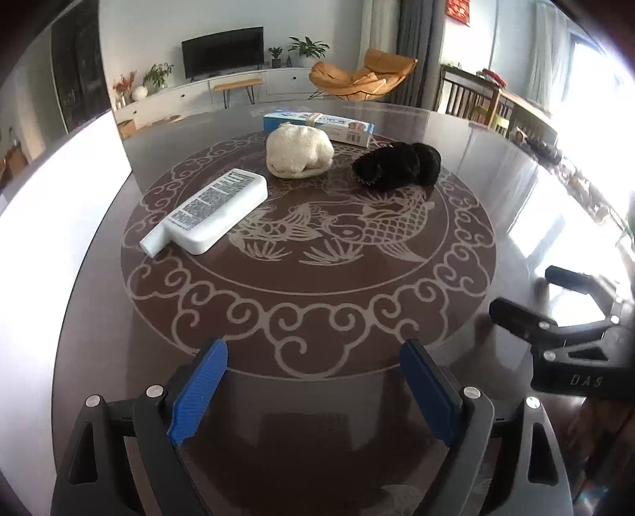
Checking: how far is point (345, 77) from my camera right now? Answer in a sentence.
Along the camera's viewing axis, point (345, 77) is 62.0 inches out.

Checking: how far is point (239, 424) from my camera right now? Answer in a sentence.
Along the camera's viewing axis, point (239, 424) is 3.8 inches out.

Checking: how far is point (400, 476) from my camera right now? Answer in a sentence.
Along the camera's viewing axis, point (400, 476) is 3.2 inches out.

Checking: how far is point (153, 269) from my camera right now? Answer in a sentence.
Along the camera's viewing axis, point (153, 269) is 5.9 inches out.

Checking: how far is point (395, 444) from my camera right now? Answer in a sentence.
Along the camera's viewing axis, point (395, 444) is 3.6 inches out.

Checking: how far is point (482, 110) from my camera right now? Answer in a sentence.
Along the camera's viewing axis, point (482, 110) is 50.4 inches out.

